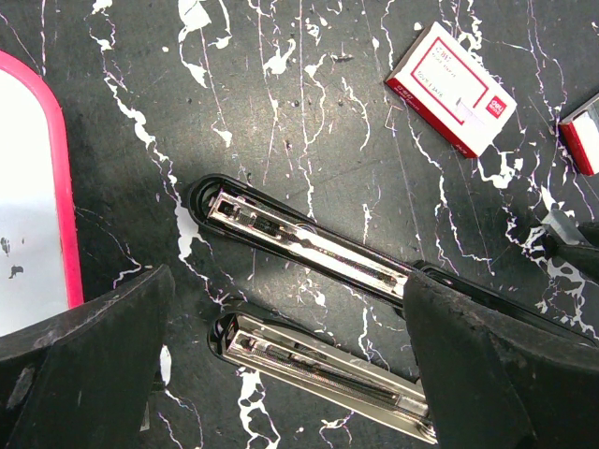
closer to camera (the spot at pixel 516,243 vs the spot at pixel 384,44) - The spot at pixel 384,44
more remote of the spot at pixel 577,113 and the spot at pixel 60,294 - The spot at pixel 577,113
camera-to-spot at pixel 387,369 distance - 250 mm
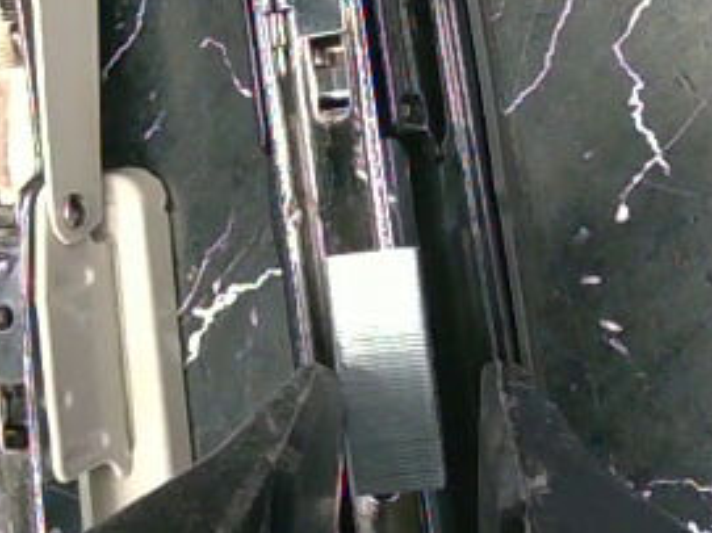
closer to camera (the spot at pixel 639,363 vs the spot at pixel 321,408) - The spot at pixel 321,408
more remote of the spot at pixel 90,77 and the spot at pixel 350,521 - The spot at pixel 90,77
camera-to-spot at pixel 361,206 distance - 159 mm
